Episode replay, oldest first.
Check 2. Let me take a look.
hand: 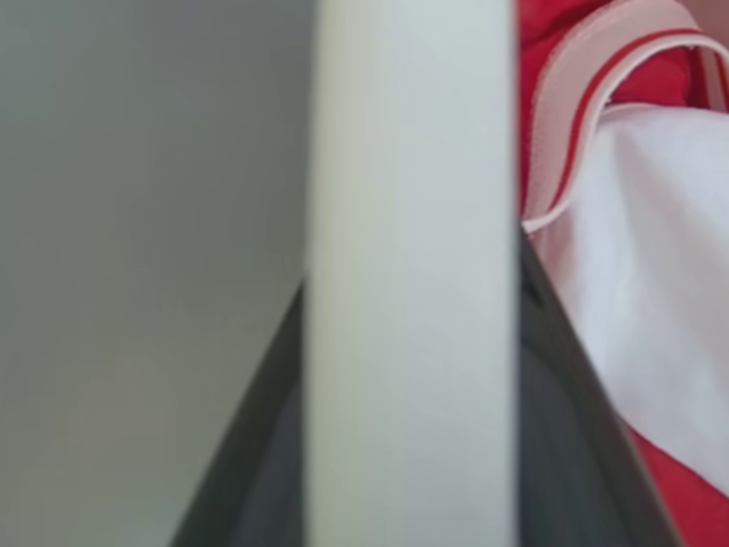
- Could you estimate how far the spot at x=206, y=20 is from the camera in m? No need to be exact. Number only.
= 0.19
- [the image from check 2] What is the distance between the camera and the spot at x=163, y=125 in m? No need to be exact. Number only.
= 0.19
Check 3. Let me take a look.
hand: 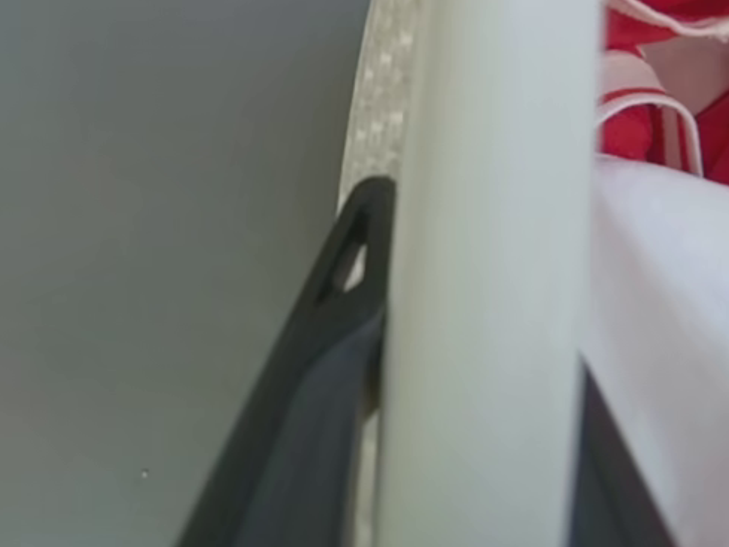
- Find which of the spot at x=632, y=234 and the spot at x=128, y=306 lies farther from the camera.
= spot at x=128, y=306
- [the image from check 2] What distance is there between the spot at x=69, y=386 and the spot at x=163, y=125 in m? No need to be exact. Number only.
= 0.07
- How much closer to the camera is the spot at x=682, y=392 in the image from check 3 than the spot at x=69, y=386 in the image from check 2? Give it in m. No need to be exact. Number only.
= 0.06
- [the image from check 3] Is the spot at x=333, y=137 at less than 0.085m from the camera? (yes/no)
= No
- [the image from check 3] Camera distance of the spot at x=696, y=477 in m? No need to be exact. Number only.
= 0.14
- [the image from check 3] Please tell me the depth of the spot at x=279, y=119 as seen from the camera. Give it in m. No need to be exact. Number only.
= 0.20
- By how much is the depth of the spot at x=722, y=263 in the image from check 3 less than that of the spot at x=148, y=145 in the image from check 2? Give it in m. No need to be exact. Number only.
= 0.06
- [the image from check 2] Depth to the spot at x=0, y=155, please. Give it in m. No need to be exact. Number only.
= 0.19
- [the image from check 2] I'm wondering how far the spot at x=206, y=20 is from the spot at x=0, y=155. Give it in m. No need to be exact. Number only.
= 0.06
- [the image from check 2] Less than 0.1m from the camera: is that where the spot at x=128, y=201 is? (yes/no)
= No
